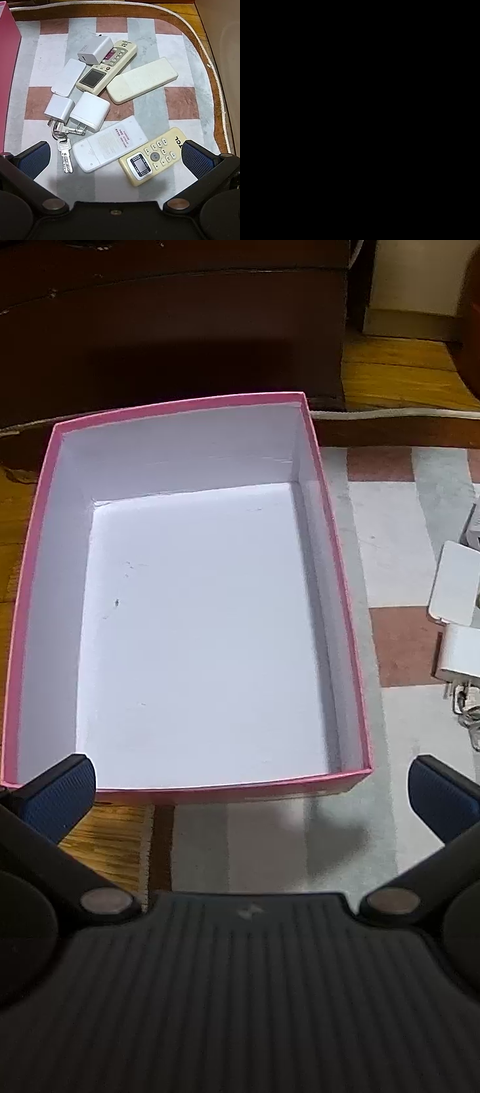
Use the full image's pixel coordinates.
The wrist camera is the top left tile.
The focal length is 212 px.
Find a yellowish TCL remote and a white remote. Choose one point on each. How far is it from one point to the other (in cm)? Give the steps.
Yellowish TCL remote: pixel (152, 158), depth ≈ 32.8 cm
White remote: pixel (109, 147), depth ≈ 33.4 cm
Difference across the image ≈ 7.1 cm
Depth difference = 33.4 - 32.8 = 0.6 cm
Distance = √(difference across the image² + depth difference²) = √(7.1² + 0.6²) = 7.1 cm
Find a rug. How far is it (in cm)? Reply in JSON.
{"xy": [144, 32], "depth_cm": 46.3}
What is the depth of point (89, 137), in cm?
34.0
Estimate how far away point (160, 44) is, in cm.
45.3
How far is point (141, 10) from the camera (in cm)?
47.3
